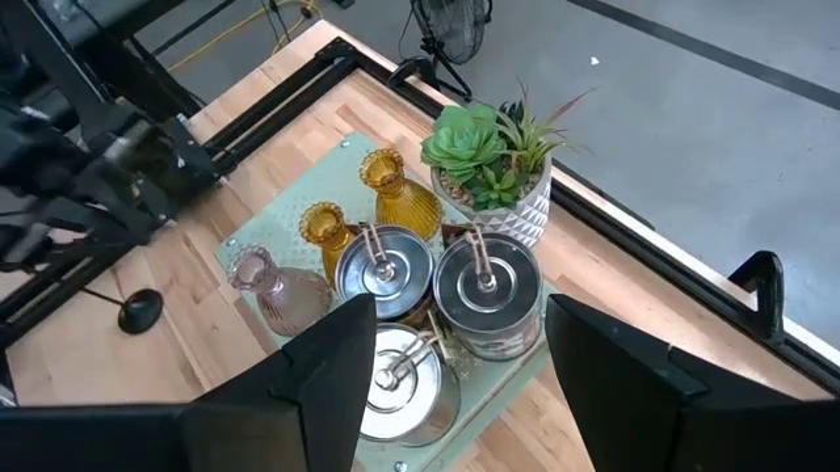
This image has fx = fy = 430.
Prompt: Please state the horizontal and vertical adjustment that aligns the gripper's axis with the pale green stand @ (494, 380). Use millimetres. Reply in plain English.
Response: Go 45 millimeters right and 177 millimeters down.

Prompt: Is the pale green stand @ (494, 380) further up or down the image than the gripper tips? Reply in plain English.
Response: The pale green stand @ (494, 380) is further down in the image.

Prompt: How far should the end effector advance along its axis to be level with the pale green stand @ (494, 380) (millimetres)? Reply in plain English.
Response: Estimated 188 millimeters.

